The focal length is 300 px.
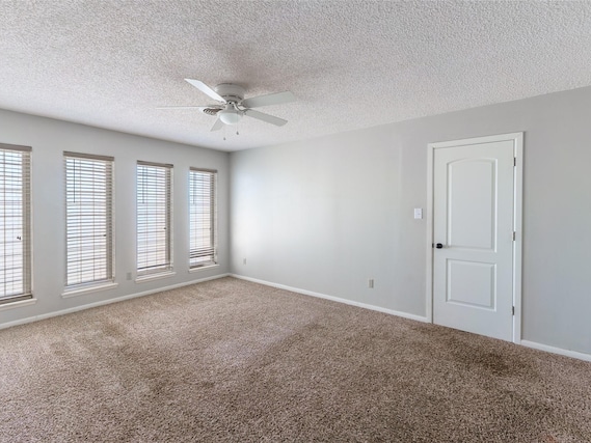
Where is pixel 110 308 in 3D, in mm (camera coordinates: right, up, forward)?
(-2499, -1176, 3908)

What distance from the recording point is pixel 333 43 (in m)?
1.97

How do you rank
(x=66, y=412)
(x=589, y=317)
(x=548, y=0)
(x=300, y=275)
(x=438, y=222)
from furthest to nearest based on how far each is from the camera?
(x=300, y=275), (x=438, y=222), (x=589, y=317), (x=66, y=412), (x=548, y=0)

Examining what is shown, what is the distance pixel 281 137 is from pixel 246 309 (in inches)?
101

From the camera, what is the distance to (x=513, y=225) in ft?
10.3

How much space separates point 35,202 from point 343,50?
3.80m

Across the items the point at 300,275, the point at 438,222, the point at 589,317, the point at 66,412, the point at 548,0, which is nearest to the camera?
the point at 548,0

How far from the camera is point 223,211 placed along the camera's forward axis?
5738mm

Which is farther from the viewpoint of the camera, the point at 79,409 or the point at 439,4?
the point at 79,409

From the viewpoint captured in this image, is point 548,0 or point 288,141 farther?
point 288,141

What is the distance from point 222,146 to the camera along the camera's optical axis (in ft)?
17.1

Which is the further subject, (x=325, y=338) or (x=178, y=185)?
(x=178, y=185)

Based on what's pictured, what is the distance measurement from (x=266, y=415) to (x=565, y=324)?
2.88m

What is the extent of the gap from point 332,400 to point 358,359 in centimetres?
66

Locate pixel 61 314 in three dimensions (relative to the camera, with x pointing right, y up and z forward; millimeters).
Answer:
(-2946, -1176, 3618)

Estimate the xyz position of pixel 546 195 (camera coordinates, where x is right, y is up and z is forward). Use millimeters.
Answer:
(2391, 248, 2977)

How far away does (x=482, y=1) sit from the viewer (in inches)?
63.9

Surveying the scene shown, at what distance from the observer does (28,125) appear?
3.33 m

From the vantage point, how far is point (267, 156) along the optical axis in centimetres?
518

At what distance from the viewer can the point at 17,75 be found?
234 centimetres

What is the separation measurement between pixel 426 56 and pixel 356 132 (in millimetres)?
1985

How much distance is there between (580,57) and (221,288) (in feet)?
15.7

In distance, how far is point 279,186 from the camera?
5.04 meters
